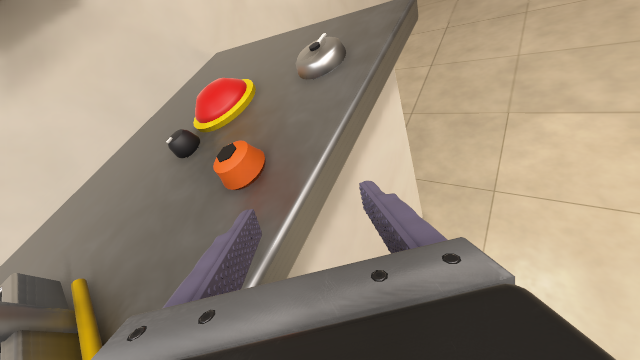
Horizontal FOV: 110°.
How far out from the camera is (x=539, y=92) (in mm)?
1202

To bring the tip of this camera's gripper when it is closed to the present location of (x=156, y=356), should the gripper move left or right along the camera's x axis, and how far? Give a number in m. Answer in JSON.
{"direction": "left", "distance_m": 0.032}

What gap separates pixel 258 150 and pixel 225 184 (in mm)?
64

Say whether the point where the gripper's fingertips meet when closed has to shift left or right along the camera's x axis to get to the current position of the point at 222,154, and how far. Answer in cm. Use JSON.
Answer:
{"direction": "left", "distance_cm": 12.0}

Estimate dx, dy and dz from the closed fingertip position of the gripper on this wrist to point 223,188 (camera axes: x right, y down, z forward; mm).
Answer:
(-130, -11, 142)

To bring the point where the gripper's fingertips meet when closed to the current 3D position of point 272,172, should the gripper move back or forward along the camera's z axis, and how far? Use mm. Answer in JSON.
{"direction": "forward", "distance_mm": 116}

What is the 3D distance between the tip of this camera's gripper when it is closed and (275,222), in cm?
8.0

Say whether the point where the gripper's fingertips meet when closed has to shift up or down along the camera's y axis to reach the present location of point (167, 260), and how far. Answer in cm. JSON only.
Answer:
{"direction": "down", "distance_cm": 7.8}

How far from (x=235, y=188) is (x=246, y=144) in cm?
6.0

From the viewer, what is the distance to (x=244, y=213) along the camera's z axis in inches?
6.80

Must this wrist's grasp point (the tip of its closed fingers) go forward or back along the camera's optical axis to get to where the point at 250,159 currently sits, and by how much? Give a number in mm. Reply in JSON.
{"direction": "forward", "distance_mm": 113}

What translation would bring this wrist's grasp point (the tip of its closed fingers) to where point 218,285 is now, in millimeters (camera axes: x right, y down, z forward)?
(-39, 26, -78)

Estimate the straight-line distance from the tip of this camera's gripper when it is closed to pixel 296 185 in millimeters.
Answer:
88

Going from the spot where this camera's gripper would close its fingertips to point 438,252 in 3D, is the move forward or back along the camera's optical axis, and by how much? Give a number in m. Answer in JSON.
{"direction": "back", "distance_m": 0.116}

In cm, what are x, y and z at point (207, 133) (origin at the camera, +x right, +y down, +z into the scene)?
(-22.5, -9.3, 45.6)

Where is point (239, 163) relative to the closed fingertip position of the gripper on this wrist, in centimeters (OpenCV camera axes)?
(-9.3, -4.4, 10.4)

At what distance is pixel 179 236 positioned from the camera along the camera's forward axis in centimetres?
30.5

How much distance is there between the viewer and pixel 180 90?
0.733 m

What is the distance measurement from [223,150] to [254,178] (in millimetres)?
57

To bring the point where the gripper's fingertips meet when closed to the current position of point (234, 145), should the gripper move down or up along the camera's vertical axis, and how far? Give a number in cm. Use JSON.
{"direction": "up", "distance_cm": 6.9}
